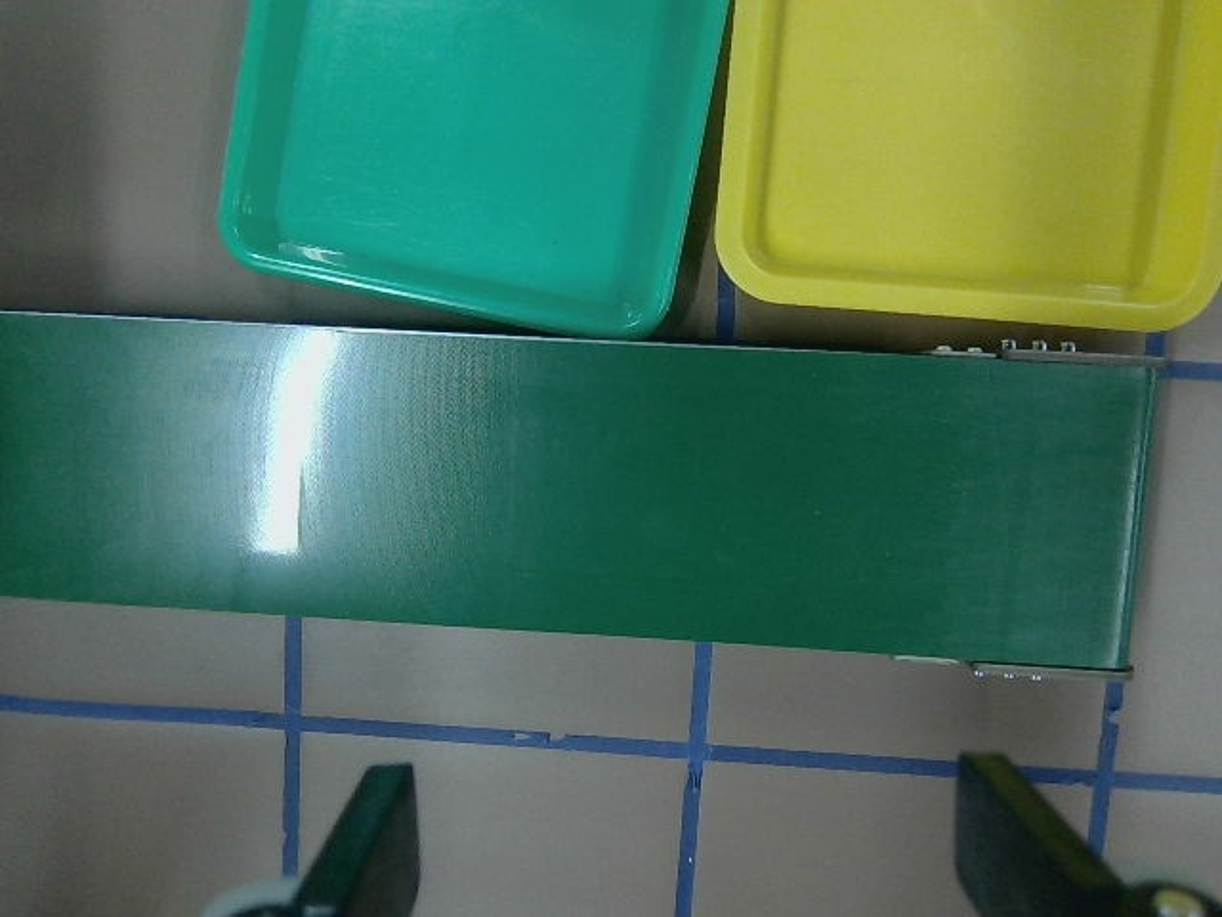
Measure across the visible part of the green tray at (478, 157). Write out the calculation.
Actual span ≈ 25.3 cm
Edge pixels: (238, 98), (693, 174)
Apparent span = √((693 - 238)² + (174 - 98)²) = 461 px
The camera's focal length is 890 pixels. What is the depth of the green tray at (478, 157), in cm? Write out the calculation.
Distance from the camera = focal length × actual span / apparent span = 890 × 25.3 / 461 = 48.8 cm
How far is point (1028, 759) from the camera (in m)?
0.520
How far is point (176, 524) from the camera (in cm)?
45.7
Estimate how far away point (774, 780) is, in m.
0.529
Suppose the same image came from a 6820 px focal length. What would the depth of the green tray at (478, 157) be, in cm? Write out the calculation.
Distance from the camera = focal length × actual span / apparent span = 6820 × 25.3 / 461 = 374.3 cm
